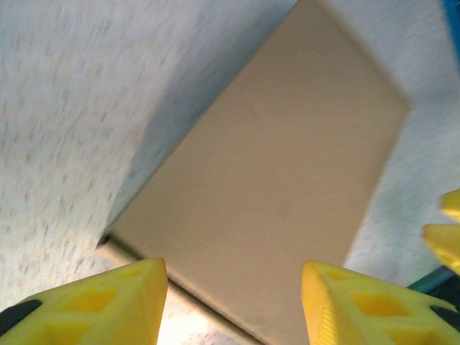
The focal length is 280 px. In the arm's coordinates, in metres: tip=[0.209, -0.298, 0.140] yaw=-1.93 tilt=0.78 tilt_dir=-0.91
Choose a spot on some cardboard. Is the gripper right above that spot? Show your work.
Cardboard: at (264, 190)
Spot straight below the gripper: (171, 251)
Error right in the picture: about 0.062 m
Error up in the picture: about 0.038 m
Picture right, in the arm's axes = (cos(yaw), sin(yaw)) = (cos(-1.93), sin(-1.93)) = (-0.352, -0.936)
Picture up, in the arm's axes = (-sin(yaw), cos(yaw)) = (0.936, -0.352)
Move = error right * picture right + error up * picture up = 0.062 * (-0.352, -0.936) + 0.038 * (0.936, -0.352) = (0.014, -0.071) m
Goal = tip + move = (0.209, -0.298) + (0.014, -0.071) = (0.223, -0.369) m
Distance to move = sqrt(0.014^2 + (-0.071)^2) = 0.072 m
Lined up (within 0.02 m)? 0.072 >= 0.02, so no
